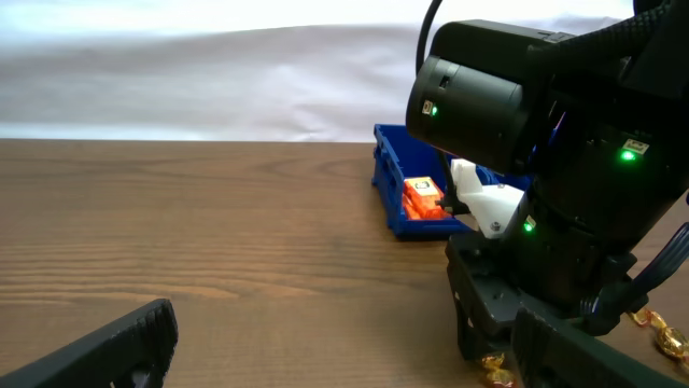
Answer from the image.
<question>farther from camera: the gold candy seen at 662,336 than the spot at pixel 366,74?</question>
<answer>No.</answer>
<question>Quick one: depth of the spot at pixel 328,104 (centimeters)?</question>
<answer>58.7 cm.</answer>
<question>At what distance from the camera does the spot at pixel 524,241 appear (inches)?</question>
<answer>7.3 in.</answer>
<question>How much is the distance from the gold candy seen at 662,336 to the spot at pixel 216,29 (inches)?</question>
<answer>24.6 in.</answer>
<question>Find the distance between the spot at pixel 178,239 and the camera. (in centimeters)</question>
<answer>38.0 cm.</answer>
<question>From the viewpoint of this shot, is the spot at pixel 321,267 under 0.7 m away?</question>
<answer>Yes.</answer>
